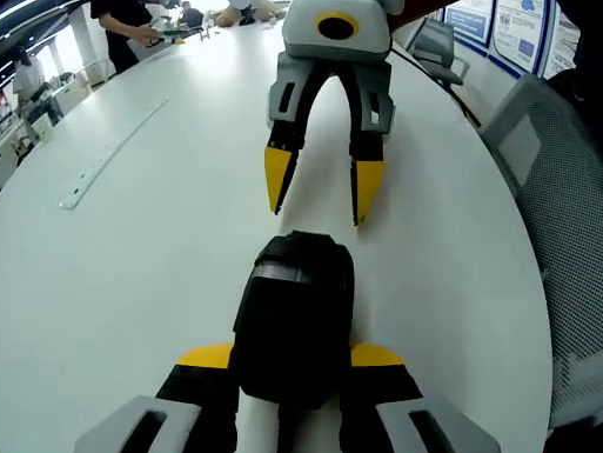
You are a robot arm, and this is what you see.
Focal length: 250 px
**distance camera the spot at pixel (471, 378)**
0.128 m

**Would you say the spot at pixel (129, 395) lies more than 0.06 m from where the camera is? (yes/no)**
yes

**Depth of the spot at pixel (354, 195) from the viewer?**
0.186 m

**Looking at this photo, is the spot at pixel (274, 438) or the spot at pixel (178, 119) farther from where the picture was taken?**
the spot at pixel (178, 119)

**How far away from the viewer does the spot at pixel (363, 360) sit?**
0.089 m

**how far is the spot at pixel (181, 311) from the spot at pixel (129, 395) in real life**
0.086 m

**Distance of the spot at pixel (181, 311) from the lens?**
0.165 m

